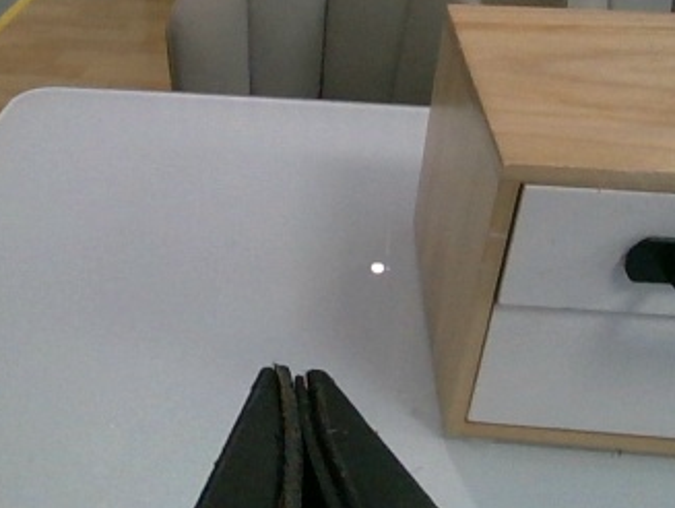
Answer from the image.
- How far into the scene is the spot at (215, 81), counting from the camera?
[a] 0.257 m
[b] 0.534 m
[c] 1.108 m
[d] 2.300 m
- c
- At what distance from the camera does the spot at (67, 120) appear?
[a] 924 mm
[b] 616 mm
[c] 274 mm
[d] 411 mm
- a
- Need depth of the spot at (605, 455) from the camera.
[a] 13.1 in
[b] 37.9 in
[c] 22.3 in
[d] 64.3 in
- c
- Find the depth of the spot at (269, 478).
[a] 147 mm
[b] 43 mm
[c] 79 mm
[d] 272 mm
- c
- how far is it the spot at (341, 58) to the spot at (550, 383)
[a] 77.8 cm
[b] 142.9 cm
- a
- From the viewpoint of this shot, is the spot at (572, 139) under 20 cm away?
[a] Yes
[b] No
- b
